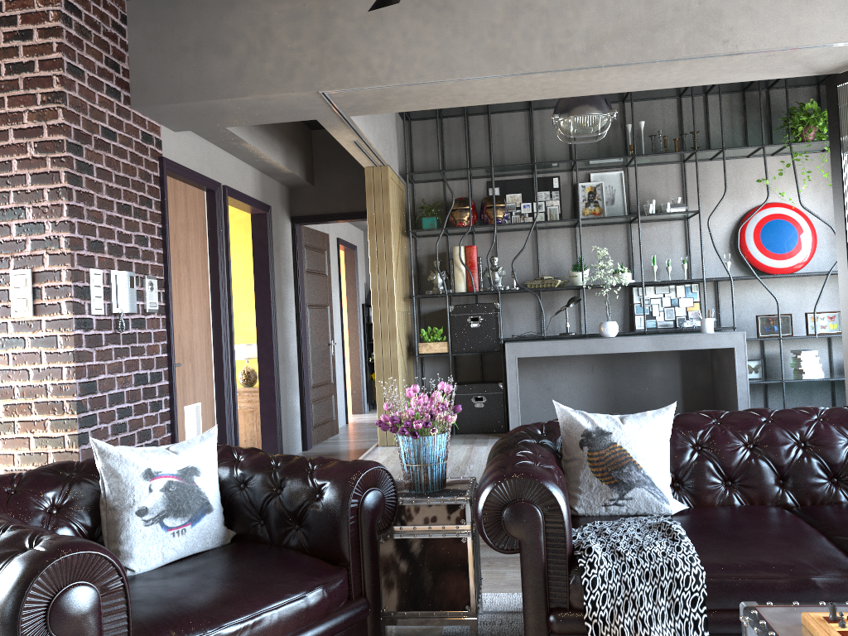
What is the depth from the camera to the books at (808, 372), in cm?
695.3
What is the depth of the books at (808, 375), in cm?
695.0
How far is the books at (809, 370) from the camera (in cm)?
695.3
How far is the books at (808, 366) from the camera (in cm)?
696.5
